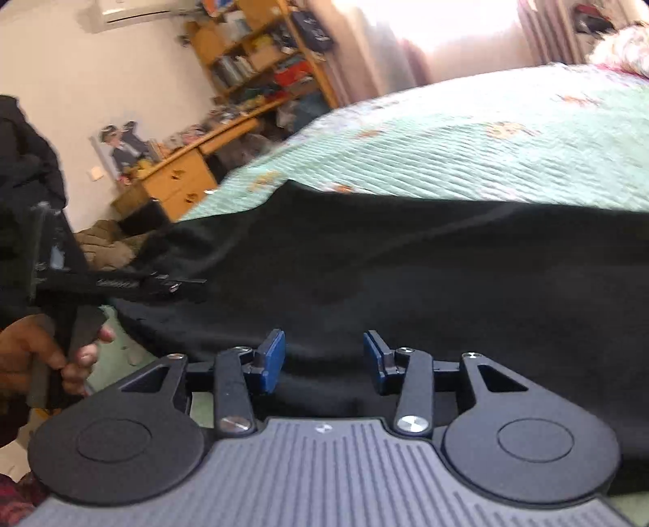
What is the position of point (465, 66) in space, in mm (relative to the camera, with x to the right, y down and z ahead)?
(1095, -1535, 1773)

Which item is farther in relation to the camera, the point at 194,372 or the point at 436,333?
the point at 436,333

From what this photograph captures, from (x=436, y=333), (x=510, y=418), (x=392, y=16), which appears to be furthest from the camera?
(x=392, y=16)

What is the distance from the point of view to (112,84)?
1486 millimetres

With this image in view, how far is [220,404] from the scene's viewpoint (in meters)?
0.065

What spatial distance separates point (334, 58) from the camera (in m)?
2.034

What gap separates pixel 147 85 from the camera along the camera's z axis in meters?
1.734

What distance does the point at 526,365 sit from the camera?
0.144 meters

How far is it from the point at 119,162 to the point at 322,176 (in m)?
1.743

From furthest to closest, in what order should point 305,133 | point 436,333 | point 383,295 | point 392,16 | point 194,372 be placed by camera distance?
point 392,16 > point 305,133 > point 383,295 > point 436,333 > point 194,372

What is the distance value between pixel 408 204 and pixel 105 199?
6.457 feet

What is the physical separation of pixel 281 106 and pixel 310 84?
31.1cm

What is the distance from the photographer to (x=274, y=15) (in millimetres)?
1714

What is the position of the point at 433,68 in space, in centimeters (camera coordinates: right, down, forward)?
(86.2, -153.3, 187.7)

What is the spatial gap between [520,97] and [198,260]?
2.946 feet

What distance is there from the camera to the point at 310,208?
369 millimetres

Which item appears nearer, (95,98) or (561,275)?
(561,275)

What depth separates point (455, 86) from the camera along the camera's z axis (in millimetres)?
1073

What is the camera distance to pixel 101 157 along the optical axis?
149.4cm

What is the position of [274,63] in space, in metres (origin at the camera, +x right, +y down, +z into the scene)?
(-0.384, -1.610, 2.007)

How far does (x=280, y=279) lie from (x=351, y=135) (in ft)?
2.334

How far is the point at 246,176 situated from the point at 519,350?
38.57 inches

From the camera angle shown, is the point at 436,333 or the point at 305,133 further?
the point at 305,133
